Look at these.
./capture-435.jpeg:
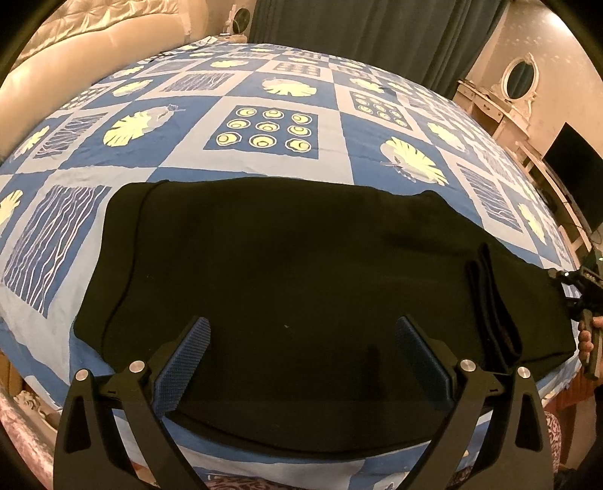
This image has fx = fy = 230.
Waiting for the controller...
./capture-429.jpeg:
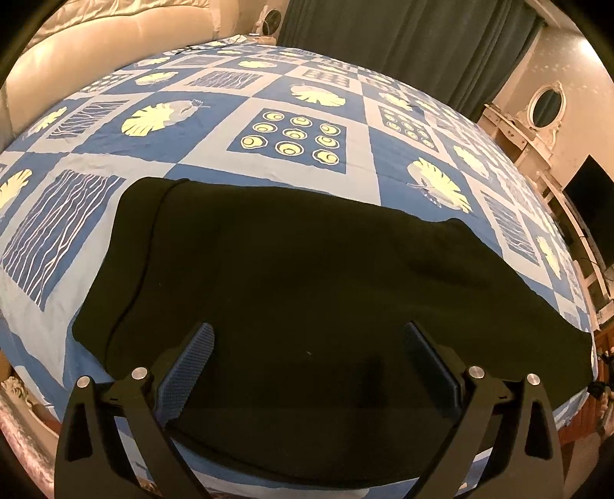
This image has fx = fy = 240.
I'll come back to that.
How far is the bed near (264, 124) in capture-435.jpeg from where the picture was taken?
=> 30.6 cm.
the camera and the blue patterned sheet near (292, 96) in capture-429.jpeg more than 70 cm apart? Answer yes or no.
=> No.
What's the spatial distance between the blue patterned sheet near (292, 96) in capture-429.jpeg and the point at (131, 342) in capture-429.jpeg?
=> 49.1 cm.
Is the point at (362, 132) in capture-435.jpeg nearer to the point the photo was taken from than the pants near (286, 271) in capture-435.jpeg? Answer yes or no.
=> No.
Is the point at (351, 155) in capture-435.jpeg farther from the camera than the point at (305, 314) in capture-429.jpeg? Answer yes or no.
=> Yes.
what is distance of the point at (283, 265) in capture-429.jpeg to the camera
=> 16.5 cm.
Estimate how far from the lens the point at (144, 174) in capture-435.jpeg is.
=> 21.0 cm.
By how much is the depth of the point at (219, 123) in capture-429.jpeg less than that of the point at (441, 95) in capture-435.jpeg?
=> 181.2 cm.
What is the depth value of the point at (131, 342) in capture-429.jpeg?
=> 11.6 cm.
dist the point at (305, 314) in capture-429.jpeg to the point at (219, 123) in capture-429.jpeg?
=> 29.2 cm.
